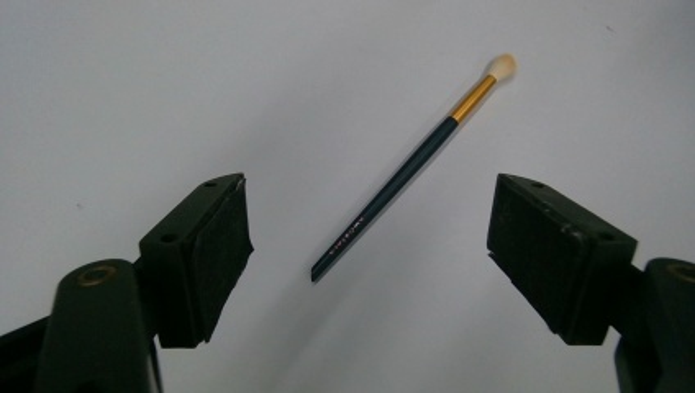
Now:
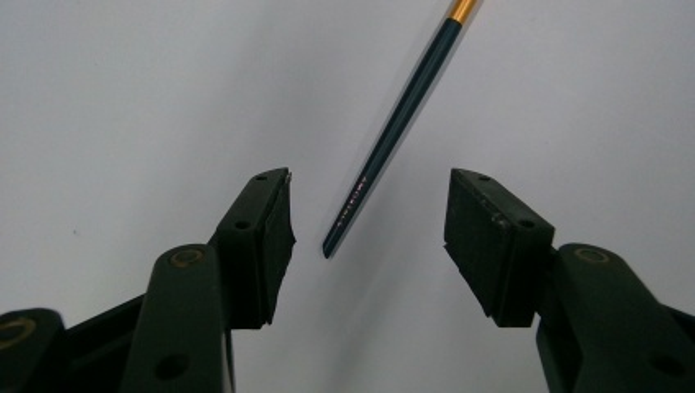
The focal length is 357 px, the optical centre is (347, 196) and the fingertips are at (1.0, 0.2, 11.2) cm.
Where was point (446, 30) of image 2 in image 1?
[447, 124]
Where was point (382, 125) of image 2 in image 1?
[382, 184]
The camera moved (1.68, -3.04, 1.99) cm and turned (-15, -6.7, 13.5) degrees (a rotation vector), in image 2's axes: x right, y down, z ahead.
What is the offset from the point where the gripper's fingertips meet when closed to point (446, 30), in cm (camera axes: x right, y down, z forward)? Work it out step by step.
Same point in image 1: (447, 124)
Lens distortion: small
With the camera's turn undone = (447, 124) rotated by (15, 6.7, -13.5) degrees = (472, -17)
Parallax in y = -17 - 30 = -47 px
Pixels from centre = -17 - 196 = -213 px
Depth = (focal length * move down - pixels from centre * move ahead) / parallax = (357 * (-3.04) - (-213) * 1.99) / (-47) = (-1085.28 - (-423.87)) / (-47) = -661.41 / (-47) = 14.1 cm
Right of the camera = (x - centre x) * depth / focal length = (446 - 347) * 14.1 / 357 = 3.9 cm
Down from the camera = (y - centre y) * depth / focal length = (30 - 196) * 14.1 / 357 = -6.6 cm
Offset = (right, down, depth) - fingertips = (3.9, -6.6, 14.1) - (1.0, 0.2, 11.2) = (2.9, -6.8, 2.9) cm
Between the fingers? no
